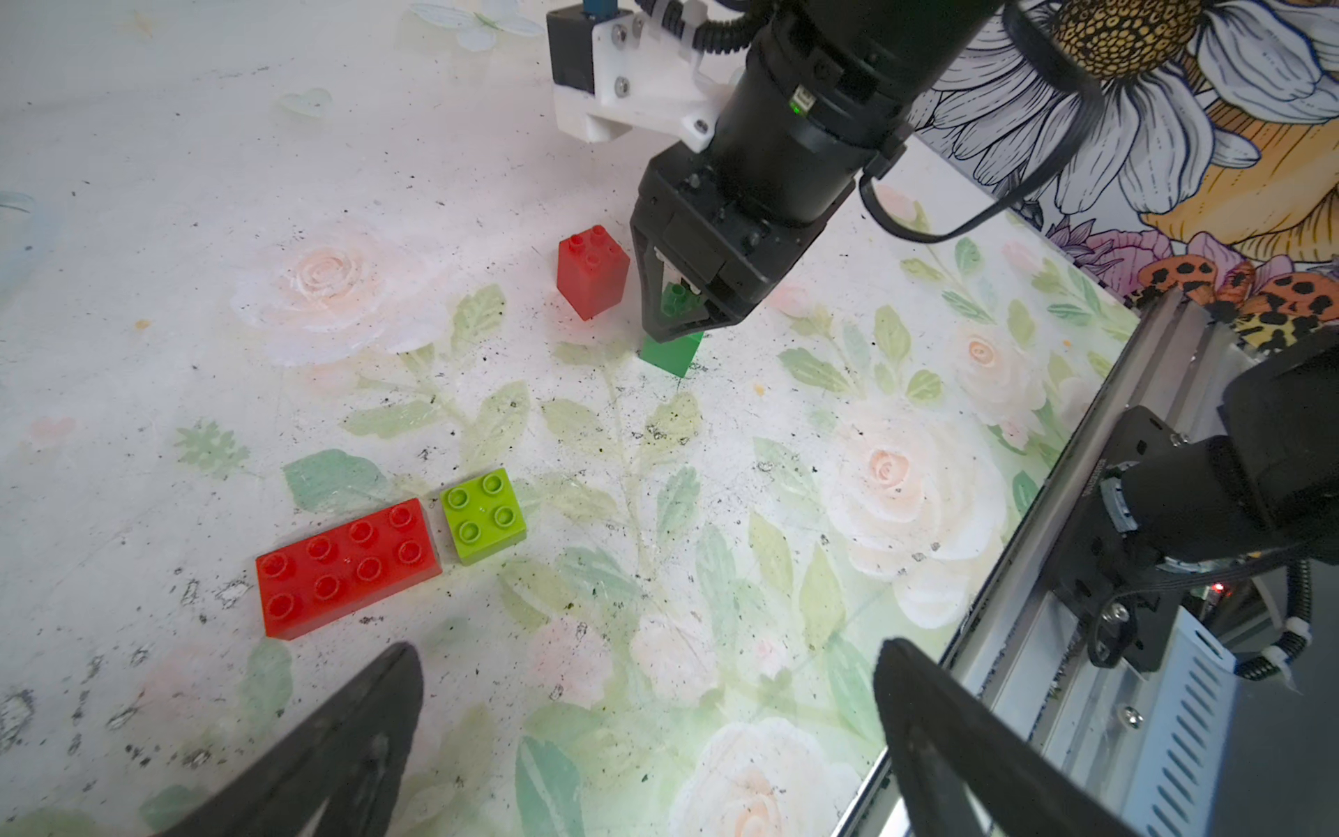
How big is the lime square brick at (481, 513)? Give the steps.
Actual size: about 3.4 cm
Endpoints: (469, 480), (496, 552)
Size in the image = sqrt((496 - 469)^2 + (552 - 480)^2) = 77 px
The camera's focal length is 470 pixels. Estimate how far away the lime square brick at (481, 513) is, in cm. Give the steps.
Distance = focal length * actual size / size in the image = 470 * 3.4 / 77 = 20.8 cm
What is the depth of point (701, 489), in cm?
26.6
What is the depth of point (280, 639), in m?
0.196
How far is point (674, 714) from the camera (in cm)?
21.2
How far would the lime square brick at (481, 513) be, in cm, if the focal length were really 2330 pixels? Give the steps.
Distance = focal length * actual size / size in the image = 2330 * 3.4 / 77 = 102.9 cm
